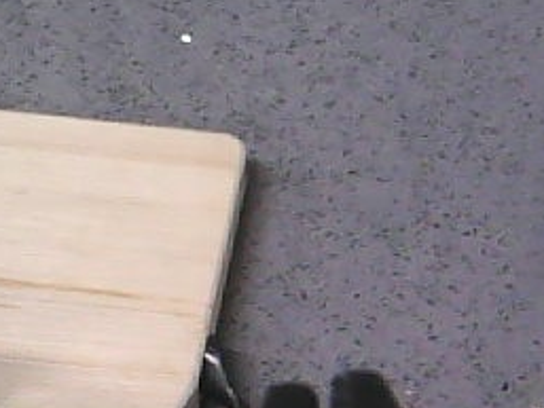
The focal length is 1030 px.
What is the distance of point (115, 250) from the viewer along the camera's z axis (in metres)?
0.333

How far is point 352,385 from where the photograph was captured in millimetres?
111

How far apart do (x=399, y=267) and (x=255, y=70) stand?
0.357 feet

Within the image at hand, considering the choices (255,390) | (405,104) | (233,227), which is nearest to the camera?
(255,390)

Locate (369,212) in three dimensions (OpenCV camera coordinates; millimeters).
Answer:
(35, 3, 366)

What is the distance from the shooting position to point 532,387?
12.63 inches

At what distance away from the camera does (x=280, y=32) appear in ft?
1.401

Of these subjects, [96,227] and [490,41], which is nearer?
[96,227]

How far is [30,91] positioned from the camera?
15.92 inches

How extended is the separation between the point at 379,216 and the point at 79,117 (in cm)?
12.1

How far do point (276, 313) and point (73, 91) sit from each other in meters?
0.129

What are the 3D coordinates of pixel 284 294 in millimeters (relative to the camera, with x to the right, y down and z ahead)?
(4, 30, 344)

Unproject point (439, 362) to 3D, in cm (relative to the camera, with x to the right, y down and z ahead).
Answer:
(5.3, 5.0, 32.7)

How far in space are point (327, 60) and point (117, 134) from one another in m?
0.098

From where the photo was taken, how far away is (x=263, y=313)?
0.339 metres

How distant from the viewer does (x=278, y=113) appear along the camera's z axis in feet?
1.304

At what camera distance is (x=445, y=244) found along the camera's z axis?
357 millimetres

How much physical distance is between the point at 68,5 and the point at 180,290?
16.9 centimetres

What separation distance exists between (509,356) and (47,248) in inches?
5.92

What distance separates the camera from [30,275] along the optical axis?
32.7 centimetres

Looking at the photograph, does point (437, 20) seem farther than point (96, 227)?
Yes

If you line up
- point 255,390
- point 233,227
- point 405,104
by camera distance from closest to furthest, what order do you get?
point 255,390
point 233,227
point 405,104
